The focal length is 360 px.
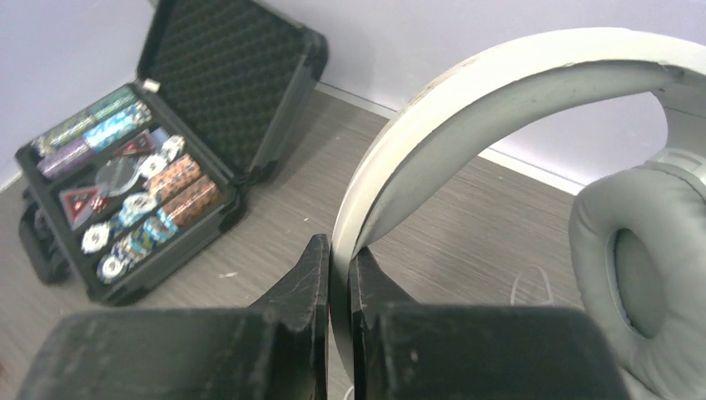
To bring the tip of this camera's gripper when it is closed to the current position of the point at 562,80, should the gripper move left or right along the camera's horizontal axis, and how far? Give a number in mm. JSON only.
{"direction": "right", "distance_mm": 70}

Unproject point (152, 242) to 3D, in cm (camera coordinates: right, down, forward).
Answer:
(-23.7, 4.7, 43.4)

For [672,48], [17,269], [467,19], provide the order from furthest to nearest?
[17,269] → [467,19] → [672,48]

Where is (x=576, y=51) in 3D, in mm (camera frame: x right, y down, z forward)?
(65, -44, 102)

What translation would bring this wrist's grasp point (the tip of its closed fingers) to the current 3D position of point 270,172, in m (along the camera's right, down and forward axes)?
(-0.101, -0.061, 0.330)

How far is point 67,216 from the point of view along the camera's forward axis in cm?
47.8

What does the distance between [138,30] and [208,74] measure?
34.0 cm

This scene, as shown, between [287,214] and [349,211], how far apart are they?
392 millimetres

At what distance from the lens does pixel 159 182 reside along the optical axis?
46.6 centimetres

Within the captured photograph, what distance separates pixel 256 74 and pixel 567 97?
0.426m

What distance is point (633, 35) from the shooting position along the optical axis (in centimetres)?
10.2

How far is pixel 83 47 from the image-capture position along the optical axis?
65.8cm

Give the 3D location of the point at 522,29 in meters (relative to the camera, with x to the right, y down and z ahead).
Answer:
(0.186, -0.187, 0.381)

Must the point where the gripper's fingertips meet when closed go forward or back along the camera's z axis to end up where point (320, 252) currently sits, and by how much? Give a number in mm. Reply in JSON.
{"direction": "back", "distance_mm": 26}

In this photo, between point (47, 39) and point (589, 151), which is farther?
point (47, 39)

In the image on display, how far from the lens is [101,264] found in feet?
1.430

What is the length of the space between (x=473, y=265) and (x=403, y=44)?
0.305 metres

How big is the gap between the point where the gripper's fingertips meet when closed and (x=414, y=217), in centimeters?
34.1

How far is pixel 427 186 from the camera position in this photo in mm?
133

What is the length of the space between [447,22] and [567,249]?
0.308 meters

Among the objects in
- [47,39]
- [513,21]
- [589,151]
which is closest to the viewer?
[513,21]

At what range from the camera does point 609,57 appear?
0.104m

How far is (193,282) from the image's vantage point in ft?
1.524

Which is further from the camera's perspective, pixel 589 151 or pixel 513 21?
pixel 589 151

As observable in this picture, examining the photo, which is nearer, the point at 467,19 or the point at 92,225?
the point at 467,19

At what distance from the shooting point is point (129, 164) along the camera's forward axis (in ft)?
1.638

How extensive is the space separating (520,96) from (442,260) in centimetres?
35.1
